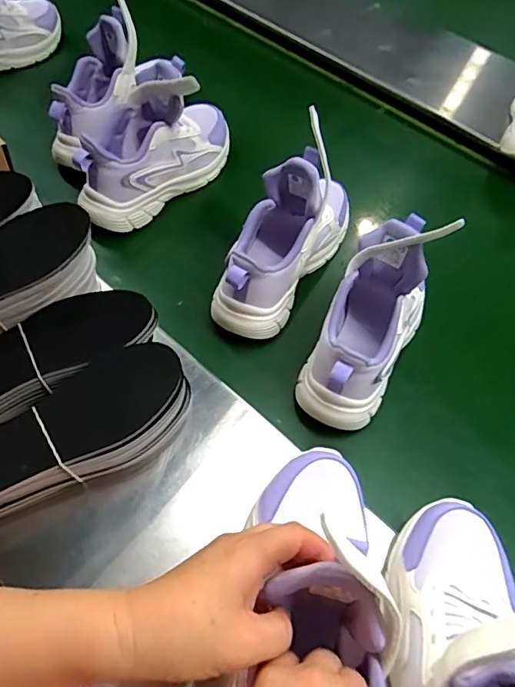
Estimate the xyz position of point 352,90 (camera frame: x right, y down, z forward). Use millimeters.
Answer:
(156, -417, 835)

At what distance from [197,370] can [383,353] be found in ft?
0.574

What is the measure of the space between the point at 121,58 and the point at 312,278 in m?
0.361

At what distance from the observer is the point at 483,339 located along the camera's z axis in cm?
58.6

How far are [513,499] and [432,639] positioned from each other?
22.2 cm

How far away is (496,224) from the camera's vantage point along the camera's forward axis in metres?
0.724

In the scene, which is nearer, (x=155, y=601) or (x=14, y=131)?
(x=155, y=601)

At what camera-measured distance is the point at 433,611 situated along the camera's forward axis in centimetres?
32.6

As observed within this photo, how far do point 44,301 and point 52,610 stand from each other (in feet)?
0.890

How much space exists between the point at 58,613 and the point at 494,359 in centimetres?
49.8

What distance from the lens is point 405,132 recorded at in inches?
31.06

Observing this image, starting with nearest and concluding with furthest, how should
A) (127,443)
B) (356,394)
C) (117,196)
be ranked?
(127,443) < (356,394) < (117,196)

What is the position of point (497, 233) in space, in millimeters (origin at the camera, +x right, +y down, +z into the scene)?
(340, -156, 717)

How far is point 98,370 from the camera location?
0.431 metres

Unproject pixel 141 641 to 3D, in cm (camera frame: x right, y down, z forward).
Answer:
(-5.5, 14.2, 24.2)

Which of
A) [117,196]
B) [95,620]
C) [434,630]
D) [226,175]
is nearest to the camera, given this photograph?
[95,620]

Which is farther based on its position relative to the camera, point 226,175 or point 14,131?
point 14,131

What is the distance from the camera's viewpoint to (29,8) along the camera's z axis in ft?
2.487

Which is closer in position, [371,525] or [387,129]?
[371,525]

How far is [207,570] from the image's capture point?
0.868 feet

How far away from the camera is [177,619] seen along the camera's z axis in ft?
0.807

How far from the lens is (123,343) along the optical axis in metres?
0.436

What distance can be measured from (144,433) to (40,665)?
0.597ft
